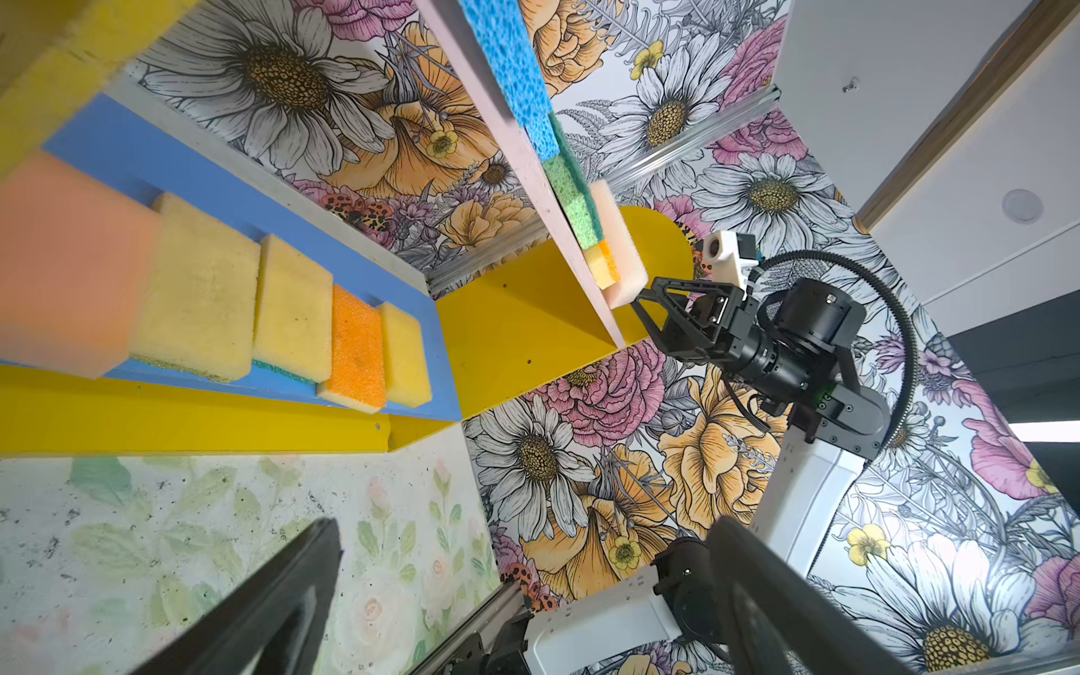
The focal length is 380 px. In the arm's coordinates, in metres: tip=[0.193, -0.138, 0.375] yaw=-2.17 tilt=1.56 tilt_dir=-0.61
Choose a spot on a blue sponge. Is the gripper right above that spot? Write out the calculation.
Blue sponge: at (526, 90)
Spot straight below the gripper: below the image
Error right in the image ~ -0.083 m
Error up in the image ~ 0.108 m
Image right, in the arm's axes = (cos(yaw), sin(yaw)) = (cos(-2.17), sin(-2.17)) = (-0.564, -0.826)
Image up, in the arm's axes = (-sin(yaw), cos(yaw)) = (0.826, -0.564)
Move = error right * image right + error up * image up = -0.083 * (-0.564, -0.826) + 0.108 * (0.826, -0.564) = (0.136, 0.008) m
Target = tip + move = (0.193, -0.138) + (0.136, 0.008) = (0.329, -0.130) m
Distance to move = sqrt(0.136**2 + 0.008**2) = 0.136 m
Lined up (within 0.02 m)? 0.136 >= 0.02, so no
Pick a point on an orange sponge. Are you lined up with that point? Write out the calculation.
Orange sponge: at (354, 387)
Spot straight below the gripper: below the image
Error right in the image ~ 0.039 m
Error up in the image ~ 0.240 m
Image right, in the arm's axes = (cos(yaw), sin(yaw)) = (cos(-2.17), sin(-2.17)) = (-0.564, -0.826)
Image up, in the arm's axes = (-sin(yaw), cos(yaw)) = (0.826, -0.564)
Move = error right * image right + error up * image up = 0.039 * (-0.564, -0.826) + 0.240 * (0.826, -0.564) = (0.176, -0.168) m
Target = tip + move = (0.193, -0.138) + (0.176, -0.168) = (0.369, -0.306) m
Distance to move = sqrt(0.176**2 + (-0.168)**2) = 0.243 m
Lined up (within 0.02 m)? 0.243 >= 0.02, so no
